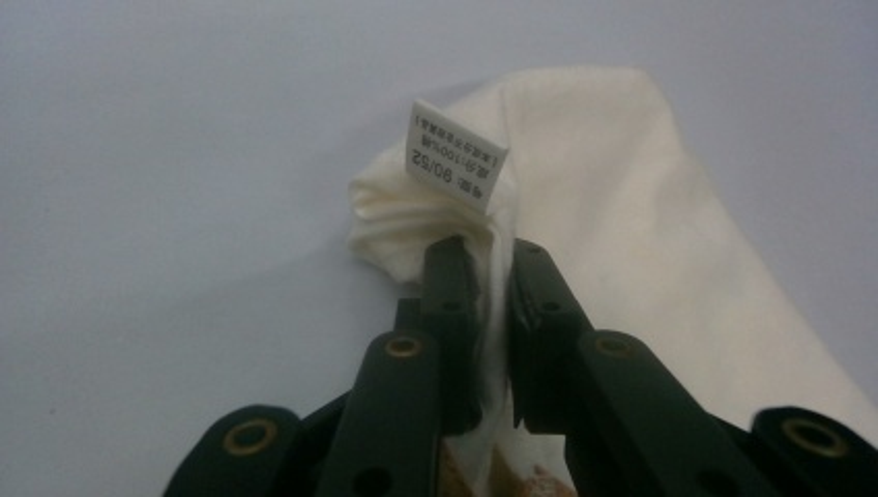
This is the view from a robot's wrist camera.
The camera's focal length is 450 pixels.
Tip to tip, the small printed size label measures about 19 millimetres.
From the lens, the small printed size label is about 86 millimetres away.
